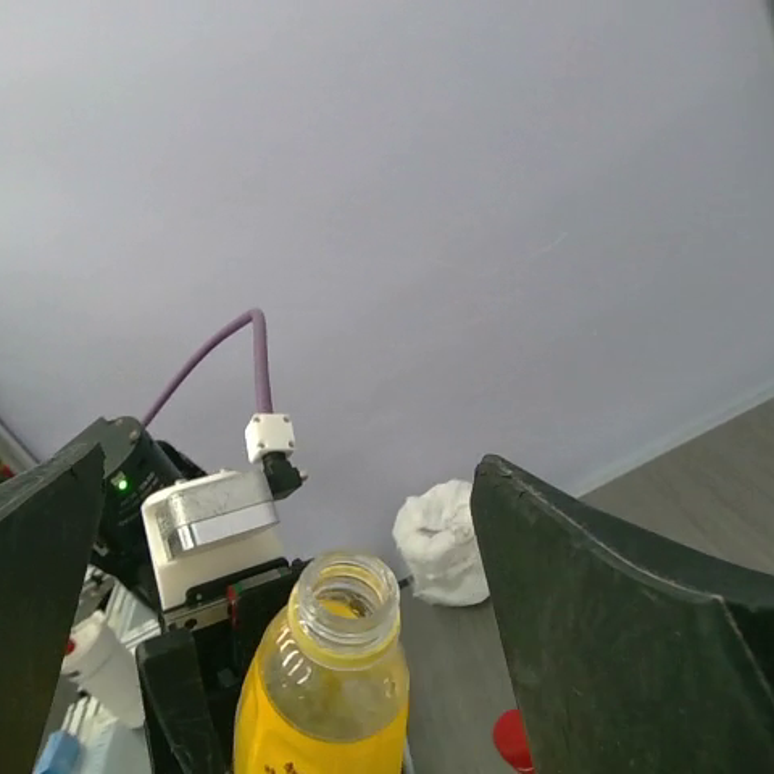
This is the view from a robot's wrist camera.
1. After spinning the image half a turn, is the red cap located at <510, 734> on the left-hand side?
yes
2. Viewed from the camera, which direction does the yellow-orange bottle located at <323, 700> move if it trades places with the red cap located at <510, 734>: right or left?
right
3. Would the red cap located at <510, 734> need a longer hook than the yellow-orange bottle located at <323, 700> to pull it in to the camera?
yes
